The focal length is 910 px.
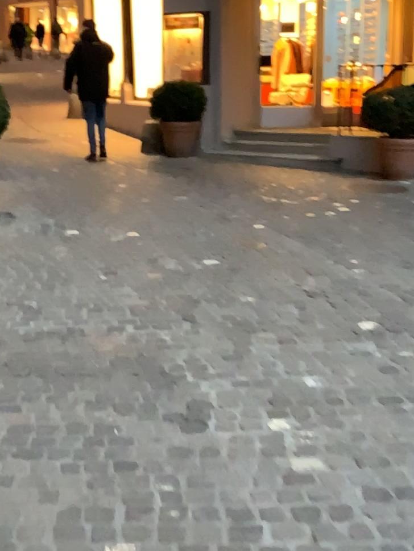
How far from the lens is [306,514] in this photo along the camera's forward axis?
2.70 meters

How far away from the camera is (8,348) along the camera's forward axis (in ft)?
13.5

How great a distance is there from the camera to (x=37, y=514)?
2628 mm

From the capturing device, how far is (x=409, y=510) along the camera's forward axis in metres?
2.72

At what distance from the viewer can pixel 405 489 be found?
9.36 feet

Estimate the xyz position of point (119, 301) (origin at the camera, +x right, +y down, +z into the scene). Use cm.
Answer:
(-47, 14, 491)

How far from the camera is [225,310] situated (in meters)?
4.81

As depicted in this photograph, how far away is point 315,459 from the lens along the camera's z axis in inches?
120

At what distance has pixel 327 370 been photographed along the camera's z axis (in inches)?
155

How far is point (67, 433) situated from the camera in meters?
3.19

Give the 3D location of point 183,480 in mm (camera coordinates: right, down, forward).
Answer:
(-75, 640, 2880)
